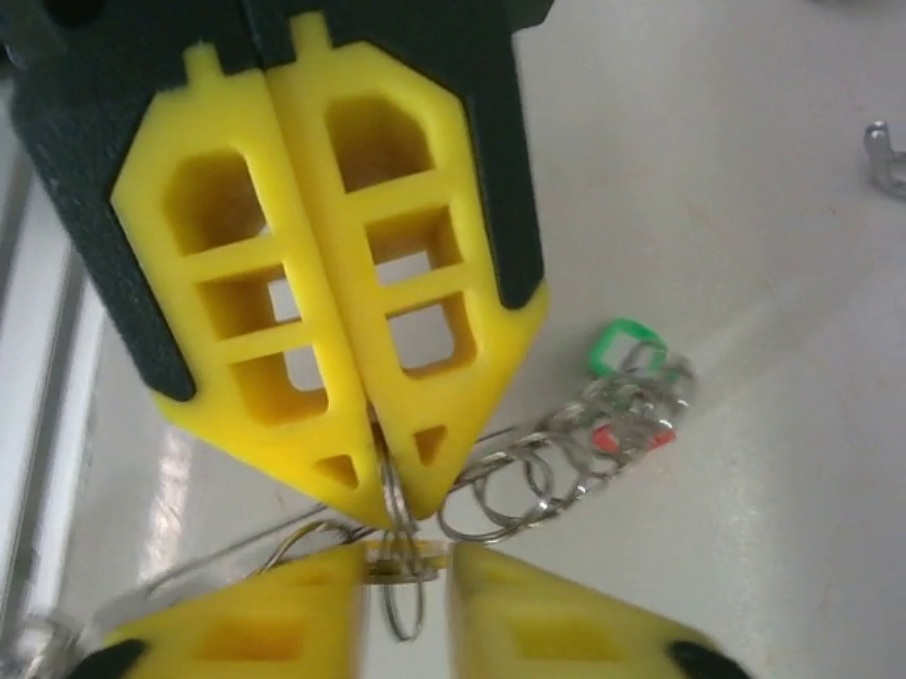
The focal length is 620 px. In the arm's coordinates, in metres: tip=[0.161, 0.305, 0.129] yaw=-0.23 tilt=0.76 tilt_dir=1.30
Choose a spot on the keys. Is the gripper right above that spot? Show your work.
Keys: pixel (622, 390)
Going straight down, the gripper lands at: (408, 576)
Offset right in the picture ≈ 0.077 m
Offset up in the picture ≈ 0.055 m
Picture right, in the arm's axes = (cos(yaw), sin(yaw)) = (cos(-0.23), sin(-0.23)) = (0.974, -0.228)
Picture up, in the arm's axes = (-sin(yaw), cos(yaw)) = (0.228, 0.974)
Move = offset right × picture right + offset up × picture up = 0.077 × (0.974, -0.228) + 0.055 × (0.228, 0.974) = (0.088, 0.036) m
New position = tip + move = (0.161, 0.305) + (0.088, 0.036) = (0.249, 0.341) m
Length of the move = √(0.088² + 0.036²) = 0.095 m
Lined up (within 0.02 m)? 0.095 ≥ 0.02, so no
